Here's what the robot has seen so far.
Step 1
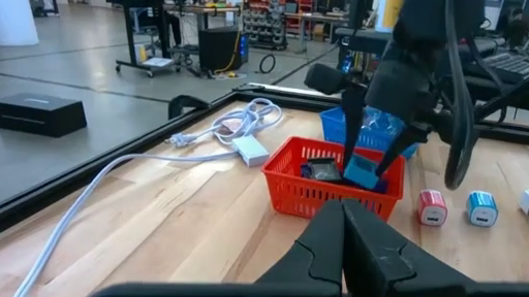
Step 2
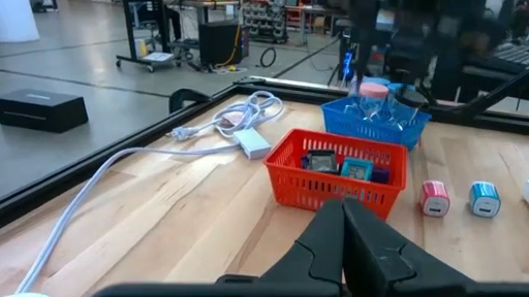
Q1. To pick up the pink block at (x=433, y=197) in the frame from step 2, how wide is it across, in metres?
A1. 0.030m

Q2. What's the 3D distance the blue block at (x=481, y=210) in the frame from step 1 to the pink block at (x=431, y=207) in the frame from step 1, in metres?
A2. 0.063m

